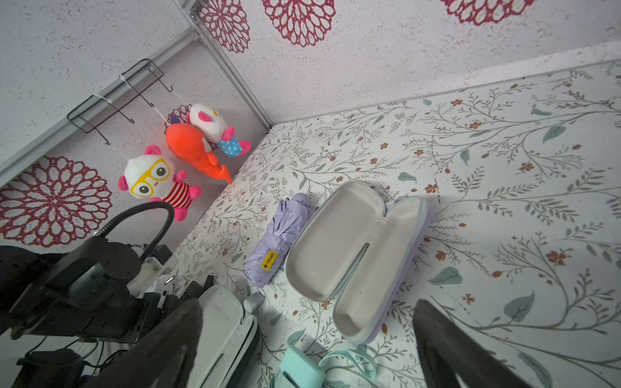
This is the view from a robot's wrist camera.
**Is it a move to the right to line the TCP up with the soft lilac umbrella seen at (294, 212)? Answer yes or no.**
no

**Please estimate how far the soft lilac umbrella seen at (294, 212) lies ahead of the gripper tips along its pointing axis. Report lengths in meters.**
about 0.273 m

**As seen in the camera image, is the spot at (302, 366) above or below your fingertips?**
below

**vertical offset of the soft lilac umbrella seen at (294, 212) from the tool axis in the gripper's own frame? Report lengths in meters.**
0.121 m down

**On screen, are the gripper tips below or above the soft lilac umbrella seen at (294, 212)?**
below

